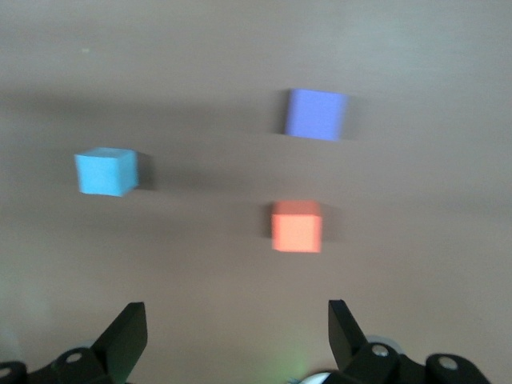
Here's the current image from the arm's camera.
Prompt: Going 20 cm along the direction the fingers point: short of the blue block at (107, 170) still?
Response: Yes

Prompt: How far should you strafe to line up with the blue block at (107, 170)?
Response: Left: 21.2 cm

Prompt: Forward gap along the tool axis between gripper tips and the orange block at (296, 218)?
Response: 30.1 cm

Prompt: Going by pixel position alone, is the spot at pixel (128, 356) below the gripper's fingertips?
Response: Yes

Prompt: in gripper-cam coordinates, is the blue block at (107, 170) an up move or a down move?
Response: Up

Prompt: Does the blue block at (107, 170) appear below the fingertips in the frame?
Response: No

